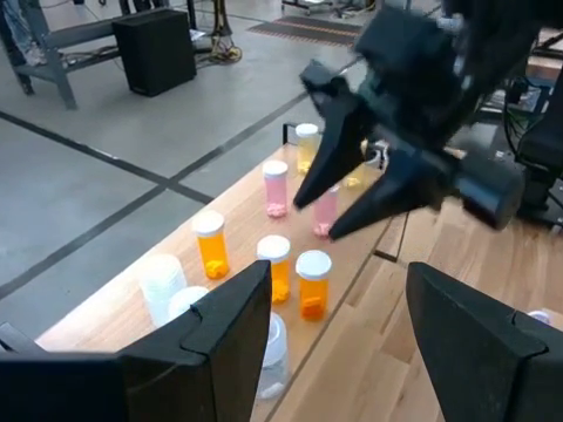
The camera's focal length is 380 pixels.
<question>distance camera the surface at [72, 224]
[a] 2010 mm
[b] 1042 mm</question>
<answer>a</answer>
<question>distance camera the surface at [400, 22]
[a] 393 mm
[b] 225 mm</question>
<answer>b</answer>
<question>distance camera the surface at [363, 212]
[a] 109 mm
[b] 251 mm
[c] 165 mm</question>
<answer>b</answer>
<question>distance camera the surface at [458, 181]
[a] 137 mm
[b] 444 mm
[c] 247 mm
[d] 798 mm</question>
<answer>c</answer>
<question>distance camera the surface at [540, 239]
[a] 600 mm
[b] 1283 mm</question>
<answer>a</answer>
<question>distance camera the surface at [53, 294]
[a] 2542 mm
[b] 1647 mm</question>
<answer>b</answer>
